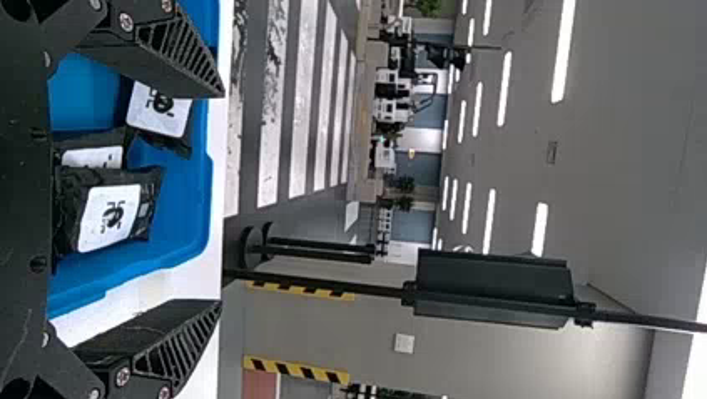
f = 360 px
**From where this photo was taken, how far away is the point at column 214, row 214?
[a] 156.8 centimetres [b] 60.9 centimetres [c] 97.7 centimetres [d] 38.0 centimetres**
[b] 60.9 centimetres

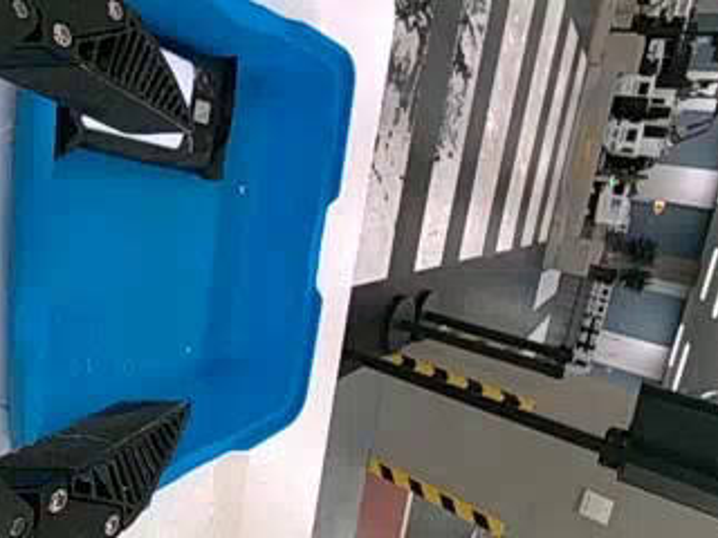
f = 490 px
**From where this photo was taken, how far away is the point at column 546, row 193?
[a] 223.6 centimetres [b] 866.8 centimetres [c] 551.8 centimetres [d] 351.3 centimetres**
[c] 551.8 centimetres

